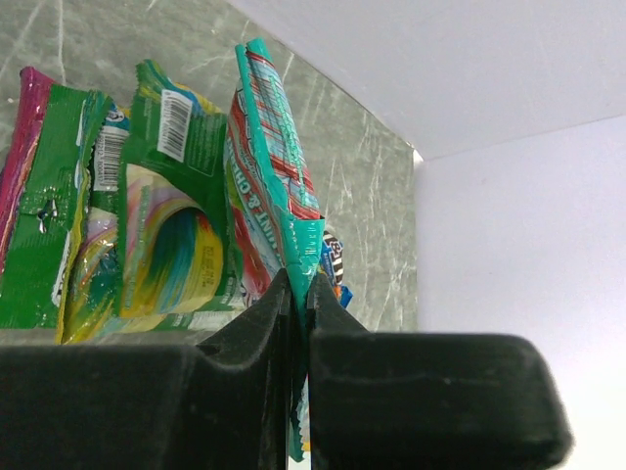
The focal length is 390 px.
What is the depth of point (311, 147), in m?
0.461
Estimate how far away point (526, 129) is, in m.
0.609
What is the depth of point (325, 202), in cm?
47.1
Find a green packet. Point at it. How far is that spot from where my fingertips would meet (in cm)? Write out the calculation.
Where the fingertips would meet: pixel (312, 275), depth ≈ 14.9 cm
Green packet: pixel (49, 234), depth ≈ 19.7 cm
Ahead = object depth - fingertip depth = 19.7 - 14.9 = 4.8 cm
Right of the fingertips ≈ -13.7 cm
Down from the fingertips ≈ -1.6 cm
Total distance = sqrt(ahead^2 + right^2 + down^2) = sqrt(4.8^2 + (-13.7)^2 + (-1.6)^2) = 14.6 cm
